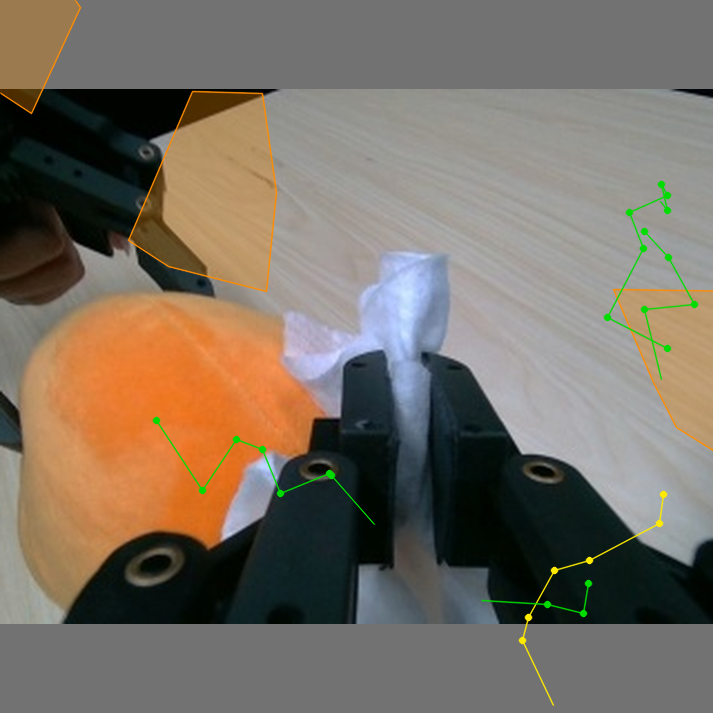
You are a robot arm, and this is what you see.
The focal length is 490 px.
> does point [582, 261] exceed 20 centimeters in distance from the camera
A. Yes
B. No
A.
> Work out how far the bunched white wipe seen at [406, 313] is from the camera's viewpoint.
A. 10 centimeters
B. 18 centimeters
A.
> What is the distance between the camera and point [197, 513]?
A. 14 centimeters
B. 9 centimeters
B.
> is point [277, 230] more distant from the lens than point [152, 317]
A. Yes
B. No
A.
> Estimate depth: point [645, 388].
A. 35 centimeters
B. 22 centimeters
B.
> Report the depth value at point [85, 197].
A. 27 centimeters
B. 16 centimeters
B.
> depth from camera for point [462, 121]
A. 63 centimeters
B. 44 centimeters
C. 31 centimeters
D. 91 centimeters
B.
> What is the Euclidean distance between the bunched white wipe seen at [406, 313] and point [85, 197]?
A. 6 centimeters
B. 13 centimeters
B.
